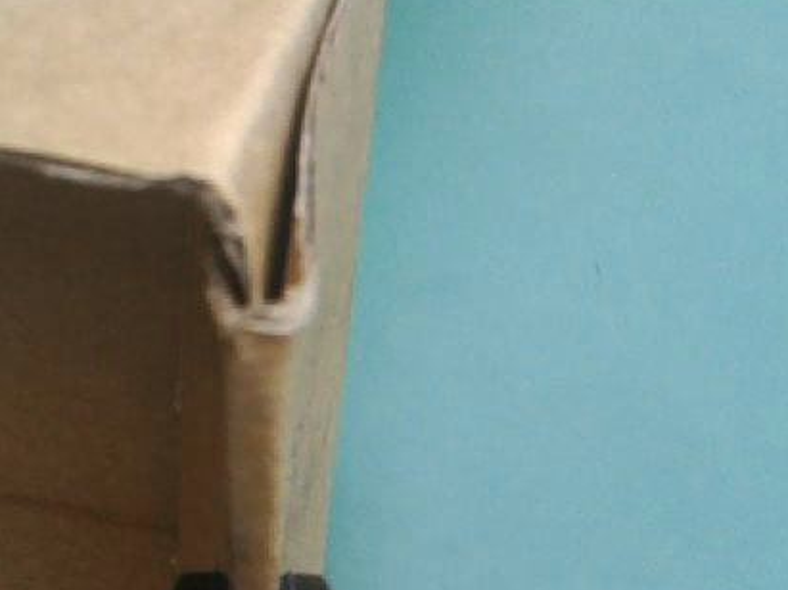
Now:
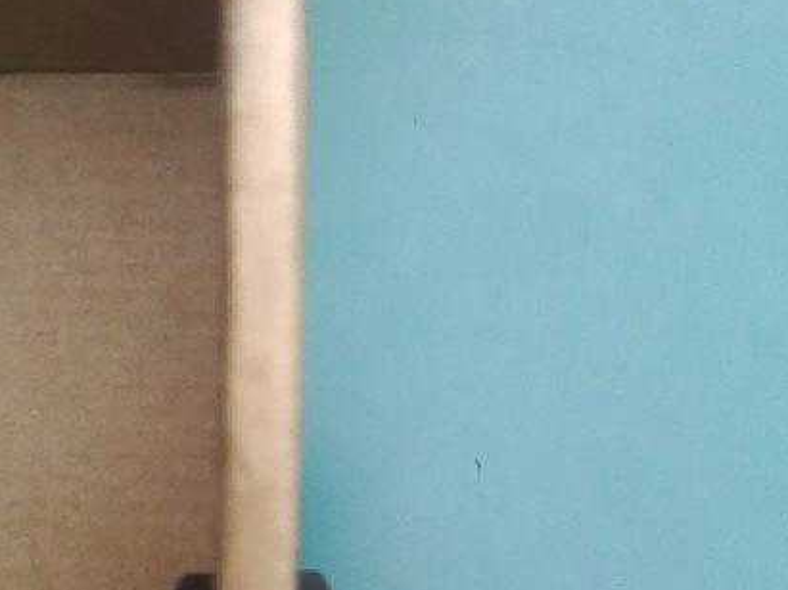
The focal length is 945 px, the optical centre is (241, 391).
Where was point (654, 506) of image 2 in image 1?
[760, 339]
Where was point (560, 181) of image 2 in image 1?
[699, 35]
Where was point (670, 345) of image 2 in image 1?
out of view
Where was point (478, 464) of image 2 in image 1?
[588, 280]
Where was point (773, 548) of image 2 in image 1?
out of view
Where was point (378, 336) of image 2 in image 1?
[503, 152]
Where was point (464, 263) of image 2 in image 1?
[596, 97]
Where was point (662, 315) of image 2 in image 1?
[786, 168]
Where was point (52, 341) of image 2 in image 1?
out of view
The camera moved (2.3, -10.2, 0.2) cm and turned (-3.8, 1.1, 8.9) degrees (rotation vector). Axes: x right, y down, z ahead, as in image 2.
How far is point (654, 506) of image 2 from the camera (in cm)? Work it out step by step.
Same point in image 1: (760, 339)
Lens distortion: small
With the camera's turn undone = (760, 339) rotated by (3.8, -1.1, -8.9) degrees = (722, 199)
Shift in y = 199 - 506 = -307 px
Pixels from centre = 199 - 391 = -192 px
Depth = (focal length * move down - pixels from centre * move ahead) / shift = (945 * (-10.2) - (-192) * 0.2) / (-307) = (-9639 - (-38.4)) / (-307) = -9600.6 / (-307) = 31.3 cm
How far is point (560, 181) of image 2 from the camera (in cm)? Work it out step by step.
Same point in image 1: (699, 35)
Lens distortion: small
With the camera's turn undone = (699, 35) rotated by (3.8, -1.1, -8.9) degrees = (624, -102)
Shift in y = -102 - 181 = -283 px
Pixels from centre = -102 - 391 = -493 px
Depth = (focal length * move down - pixels from centre * move ahead) / shift = (945 * (-10.2) - (-493) * 0.2) / (-283) = (-9639 - (-98.6)) / (-283) = -9540.4 / (-283) = 33.7 cm
